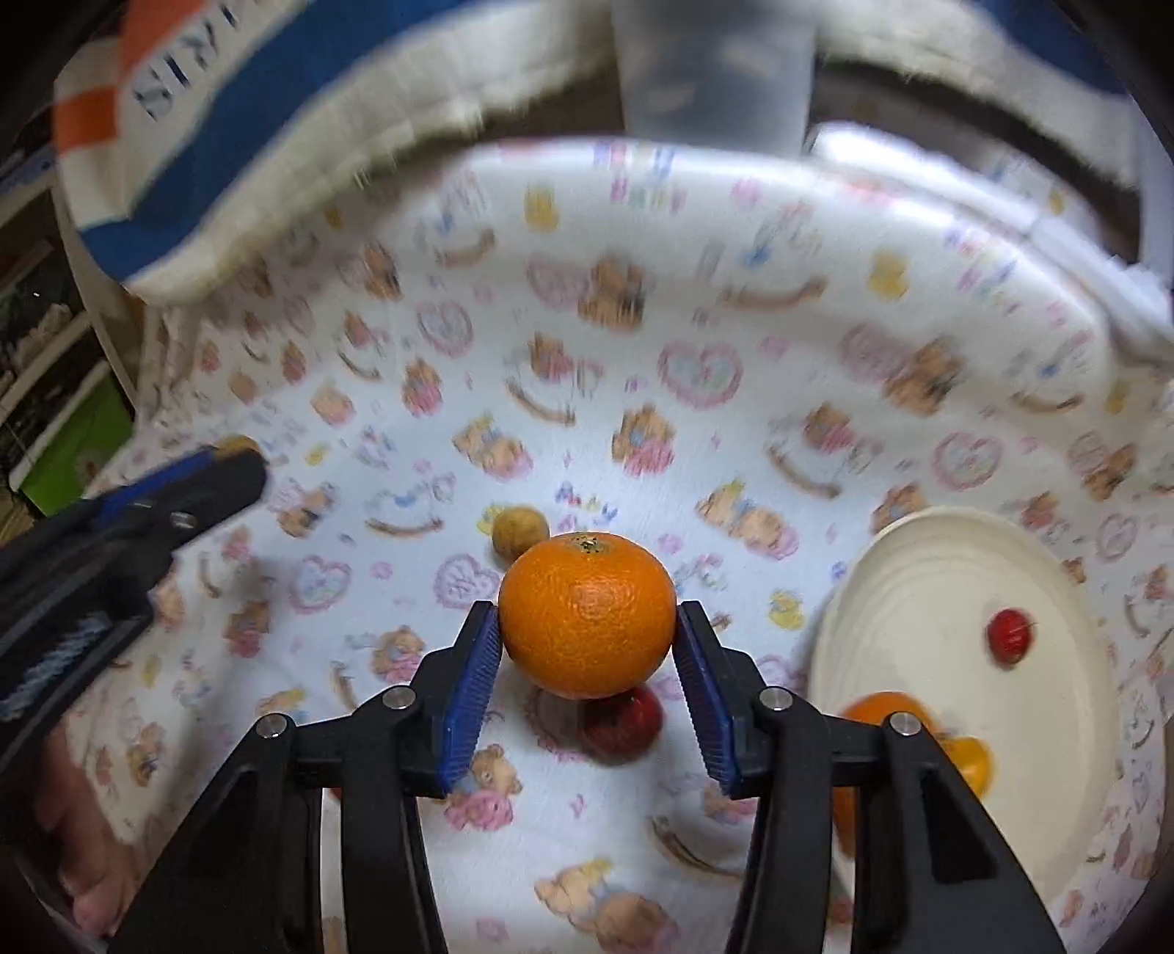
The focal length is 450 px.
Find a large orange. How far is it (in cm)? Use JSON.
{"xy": [585, 604], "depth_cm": 11.0}
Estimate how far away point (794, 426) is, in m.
0.179
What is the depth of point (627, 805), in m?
0.120
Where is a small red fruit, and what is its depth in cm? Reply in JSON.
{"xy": [617, 726], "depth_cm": 12.3}
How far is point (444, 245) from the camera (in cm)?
17.6
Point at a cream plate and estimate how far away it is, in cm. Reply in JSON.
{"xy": [915, 604], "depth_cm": 15.2}
